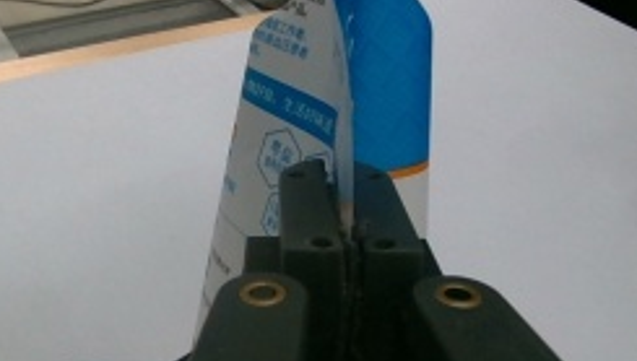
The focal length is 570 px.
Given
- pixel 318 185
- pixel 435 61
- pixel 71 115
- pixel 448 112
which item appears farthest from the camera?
pixel 435 61

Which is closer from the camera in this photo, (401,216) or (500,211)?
(401,216)

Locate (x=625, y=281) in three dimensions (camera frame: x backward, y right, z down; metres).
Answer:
(-0.299, 0.161, 0.054)

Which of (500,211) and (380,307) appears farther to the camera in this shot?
(500,211)

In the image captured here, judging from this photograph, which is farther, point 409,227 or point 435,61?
point 435,61

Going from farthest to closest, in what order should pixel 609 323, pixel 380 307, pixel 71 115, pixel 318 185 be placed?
pixel 71 115 > pixel 609 323 > pixel 318 185 > pixel 380 307

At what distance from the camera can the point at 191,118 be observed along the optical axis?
0.333 metres

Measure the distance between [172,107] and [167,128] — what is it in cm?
2.0

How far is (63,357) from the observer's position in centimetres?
20.5

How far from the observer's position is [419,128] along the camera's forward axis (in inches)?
5.01

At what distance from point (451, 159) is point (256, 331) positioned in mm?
298

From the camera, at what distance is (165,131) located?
32.0 cm

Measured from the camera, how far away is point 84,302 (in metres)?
0.225

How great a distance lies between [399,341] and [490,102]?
0.353 m

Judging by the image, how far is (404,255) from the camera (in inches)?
3.37

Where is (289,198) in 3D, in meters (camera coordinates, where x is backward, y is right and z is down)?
(-0.100, -0.005, 0.003)

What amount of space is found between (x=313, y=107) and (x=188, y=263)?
15.1cm

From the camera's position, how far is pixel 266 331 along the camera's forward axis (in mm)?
68

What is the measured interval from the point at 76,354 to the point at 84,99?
0.559 ft

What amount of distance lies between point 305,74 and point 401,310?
5.7 cm

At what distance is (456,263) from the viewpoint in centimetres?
28.4

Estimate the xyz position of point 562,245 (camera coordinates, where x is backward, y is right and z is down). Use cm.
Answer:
(-31.2, 13.3, 3.6)

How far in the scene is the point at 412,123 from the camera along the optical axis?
0.414 feet
